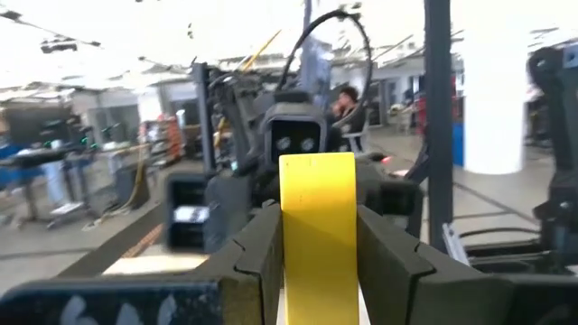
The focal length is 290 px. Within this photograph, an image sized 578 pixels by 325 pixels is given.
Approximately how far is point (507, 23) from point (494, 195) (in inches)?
80.31

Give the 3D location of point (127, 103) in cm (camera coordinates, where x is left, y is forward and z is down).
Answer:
(271.1, 479.3, -102.4)

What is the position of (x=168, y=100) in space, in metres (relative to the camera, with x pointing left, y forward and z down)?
(2.108, 4.971, -1.105)

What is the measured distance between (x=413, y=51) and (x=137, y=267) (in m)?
5.219

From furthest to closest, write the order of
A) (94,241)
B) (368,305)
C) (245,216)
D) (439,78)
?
1. (94,241)
2. (439,78)
3. (245,216)
4. (368,305)

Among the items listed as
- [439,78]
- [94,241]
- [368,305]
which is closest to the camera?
[368,305]

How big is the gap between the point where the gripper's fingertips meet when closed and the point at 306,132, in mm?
128

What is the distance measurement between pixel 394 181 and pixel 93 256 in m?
3.420

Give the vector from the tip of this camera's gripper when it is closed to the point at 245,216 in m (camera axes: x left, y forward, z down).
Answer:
(0.043, 0.096, 0.017)

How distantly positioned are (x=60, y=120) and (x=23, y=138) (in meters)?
0.456

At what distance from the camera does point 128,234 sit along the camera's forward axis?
3.317 m

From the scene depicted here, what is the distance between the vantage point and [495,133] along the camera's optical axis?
12.019ft

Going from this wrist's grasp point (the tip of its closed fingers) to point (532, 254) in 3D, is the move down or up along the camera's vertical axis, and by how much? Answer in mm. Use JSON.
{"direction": "down", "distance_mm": 159}

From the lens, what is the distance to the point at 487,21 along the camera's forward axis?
135.20 inches

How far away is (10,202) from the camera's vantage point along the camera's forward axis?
444.6 centimetres

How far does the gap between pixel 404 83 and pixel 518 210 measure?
2.887 metres

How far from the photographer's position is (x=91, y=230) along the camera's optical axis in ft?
11.626

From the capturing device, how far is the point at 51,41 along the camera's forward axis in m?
4.159

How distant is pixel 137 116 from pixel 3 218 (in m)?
2.314

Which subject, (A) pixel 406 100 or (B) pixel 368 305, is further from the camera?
(A) pixel 406 100

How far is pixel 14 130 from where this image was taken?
139.01 inches

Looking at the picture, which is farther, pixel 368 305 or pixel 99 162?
pixel 99 162

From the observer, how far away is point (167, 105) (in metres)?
4.978

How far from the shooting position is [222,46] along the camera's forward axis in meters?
4.609

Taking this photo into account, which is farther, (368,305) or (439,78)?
(439,78)

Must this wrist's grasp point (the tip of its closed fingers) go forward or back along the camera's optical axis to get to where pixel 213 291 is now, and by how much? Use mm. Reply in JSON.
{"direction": "back", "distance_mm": 75}

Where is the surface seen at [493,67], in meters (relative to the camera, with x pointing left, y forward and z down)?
(-2.438, 3.494, -1.186)
